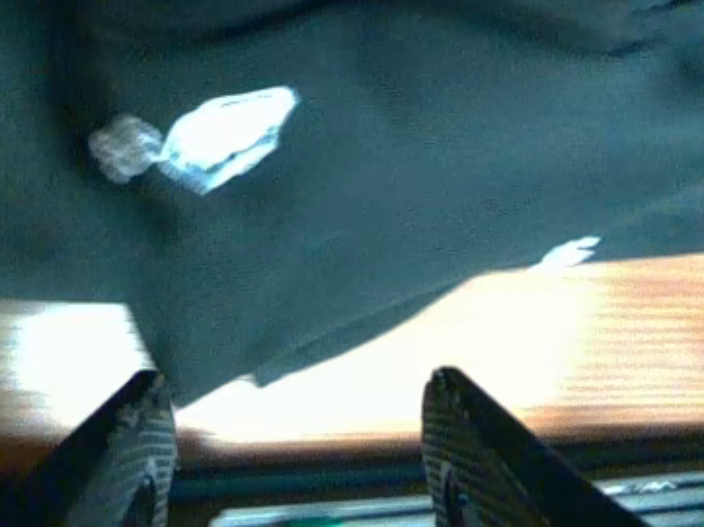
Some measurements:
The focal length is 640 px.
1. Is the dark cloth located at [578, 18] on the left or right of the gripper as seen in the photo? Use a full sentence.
Compared with the jaws, the dark cloth located at [578, 18] is off to the right.
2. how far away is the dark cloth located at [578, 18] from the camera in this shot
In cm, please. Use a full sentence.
The photo places the dark cloth located at [578, 18] at a depth of 15.6 cm.
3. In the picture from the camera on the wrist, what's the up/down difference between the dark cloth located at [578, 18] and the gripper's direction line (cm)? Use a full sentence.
In the end effector frame, the vertical misalignment between the approach axis and the dark cloth located at [578, 18] is 3.9 cm up.
